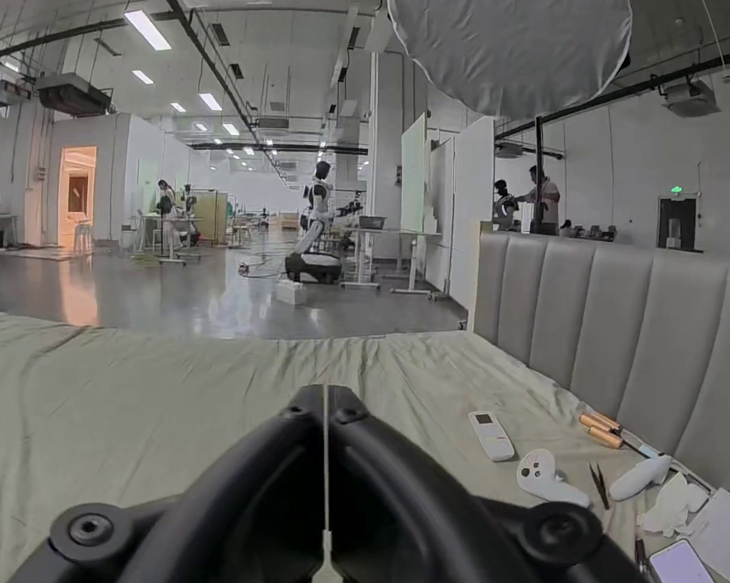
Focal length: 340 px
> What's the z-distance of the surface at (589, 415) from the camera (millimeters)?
594 mm
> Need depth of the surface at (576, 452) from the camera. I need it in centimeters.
50.8 cm
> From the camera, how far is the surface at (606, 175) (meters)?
6.193 m
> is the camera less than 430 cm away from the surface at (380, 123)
No
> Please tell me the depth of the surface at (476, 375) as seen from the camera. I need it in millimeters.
832 mm
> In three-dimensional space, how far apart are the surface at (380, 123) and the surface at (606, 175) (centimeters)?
528.3 cm
